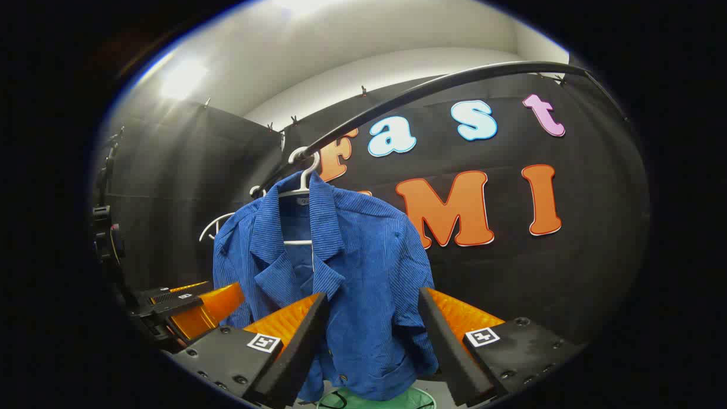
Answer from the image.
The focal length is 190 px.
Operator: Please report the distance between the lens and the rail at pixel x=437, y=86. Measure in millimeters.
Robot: 168
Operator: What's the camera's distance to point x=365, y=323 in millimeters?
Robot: 268
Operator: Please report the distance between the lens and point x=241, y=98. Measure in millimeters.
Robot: 1708
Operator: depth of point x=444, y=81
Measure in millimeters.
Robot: 157
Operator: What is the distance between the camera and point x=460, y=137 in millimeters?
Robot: 687
